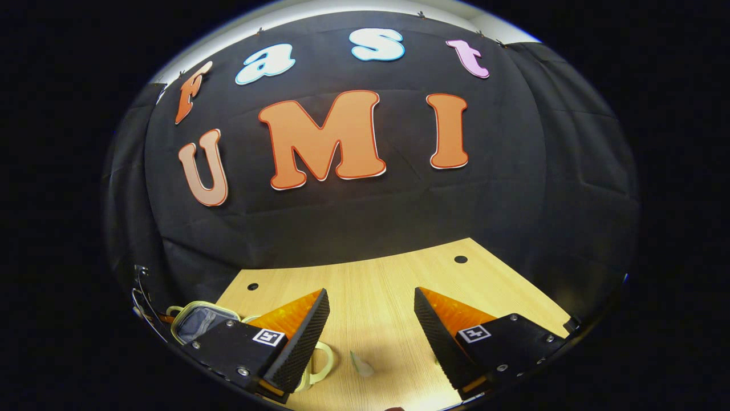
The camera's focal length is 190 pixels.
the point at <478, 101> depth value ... 478 millimeters.
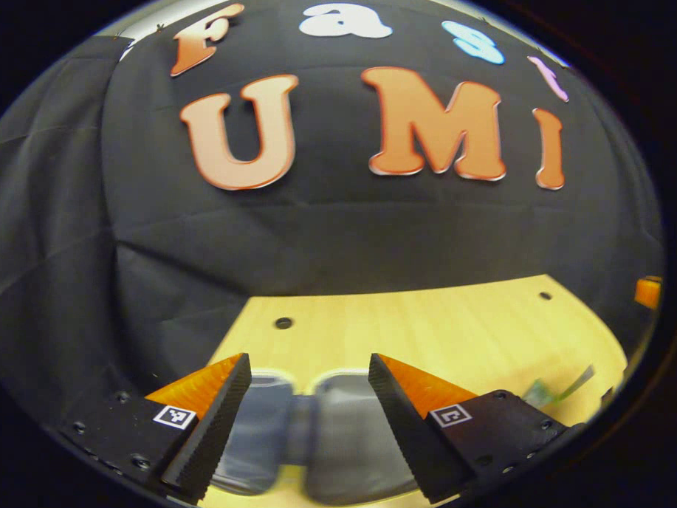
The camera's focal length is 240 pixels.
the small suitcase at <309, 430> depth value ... 249 millimeters.
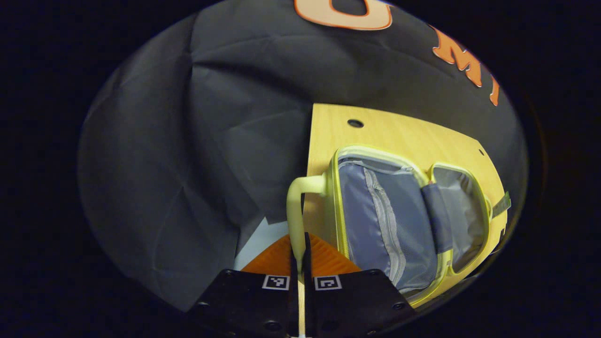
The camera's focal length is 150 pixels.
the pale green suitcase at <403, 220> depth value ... 190 millimeters.
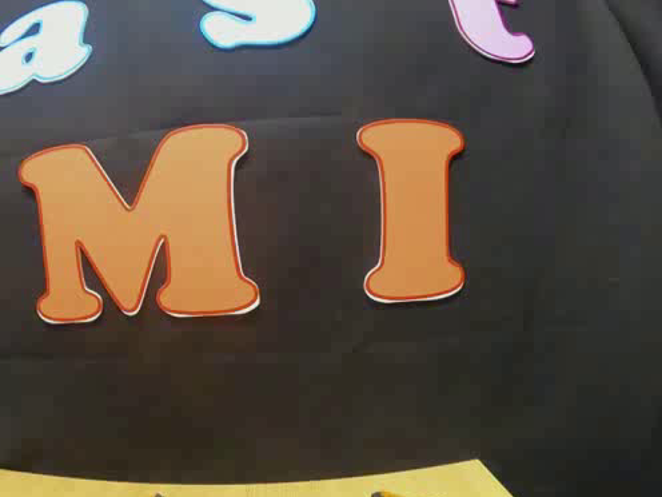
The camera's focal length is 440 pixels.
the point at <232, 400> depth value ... 640 millimeters.
